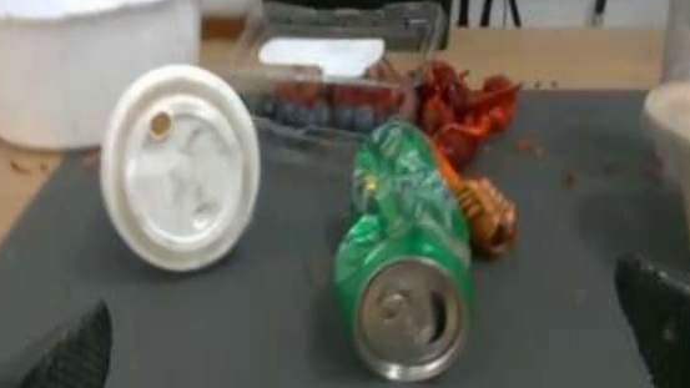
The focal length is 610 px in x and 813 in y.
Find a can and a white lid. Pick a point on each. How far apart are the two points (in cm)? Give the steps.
Can: at (403, 260), depth ≈ 27.2 cm
White lid: at (182, 147), depth ≈ 34.4 cm
Offset in the image plane ≈ 12.3 cm
Depth offset = 34.4 − 27.2 = 7.2 cm
Distance = √(offset in the image plane² + depth offset²) = √(12.3² + 7.2²) = 14.3 cm
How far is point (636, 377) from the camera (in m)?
0.30
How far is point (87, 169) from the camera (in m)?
0.49
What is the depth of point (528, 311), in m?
0.34
